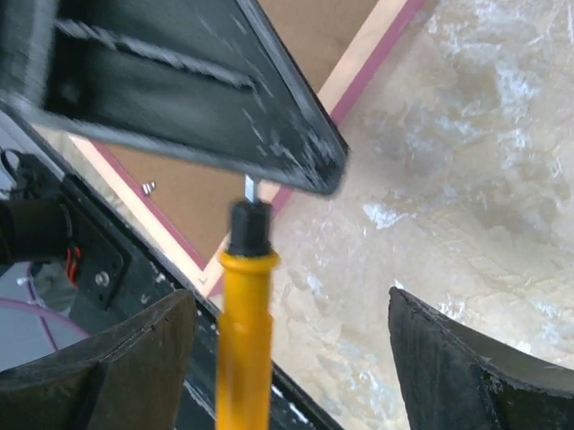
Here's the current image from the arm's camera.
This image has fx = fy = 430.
Where is the screwdriver at (244,357) left-right relative to the gripper fingers, and how far, in centimetres?
1.4 cm to the left
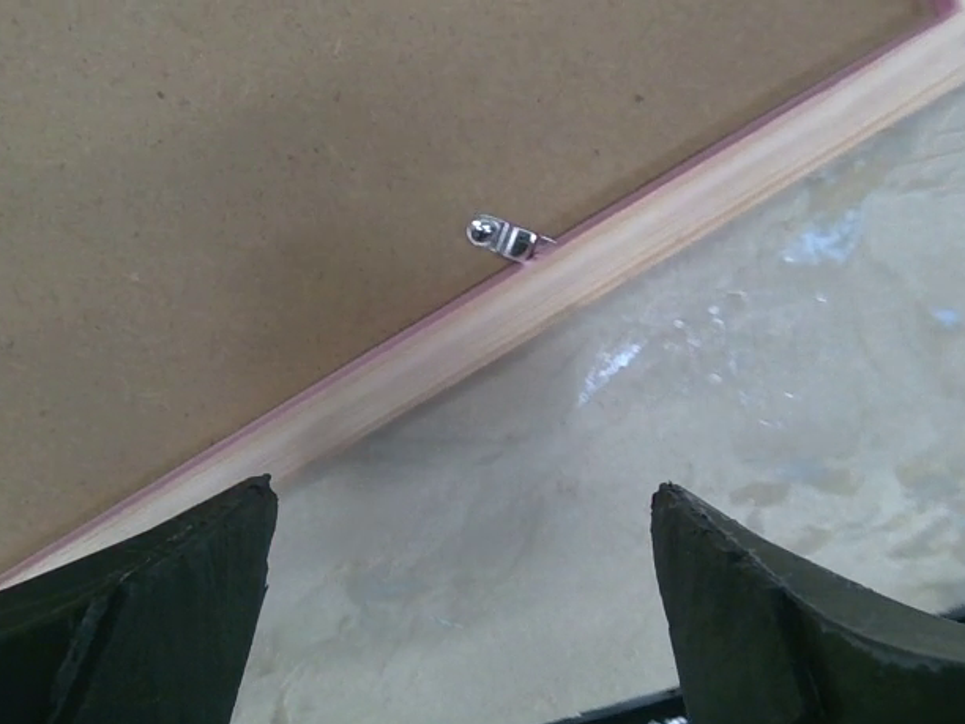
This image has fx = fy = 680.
Where is the board at (137,190) left-right relative to the gripper fingers, and how far, in centimetres?
7.1 cm to the left
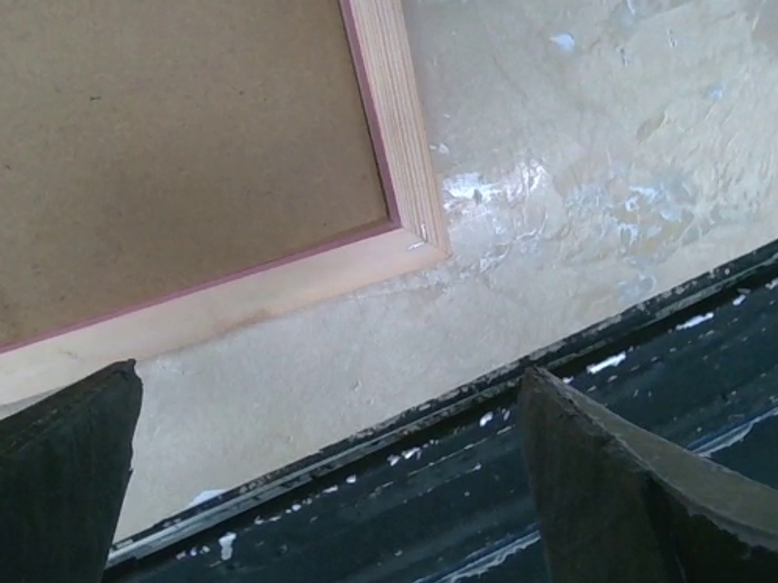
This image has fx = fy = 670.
Where is the backing board at (5,127) left-right relative to the gripper fingers, and how far, in centimetres?
9.0 cm to the left
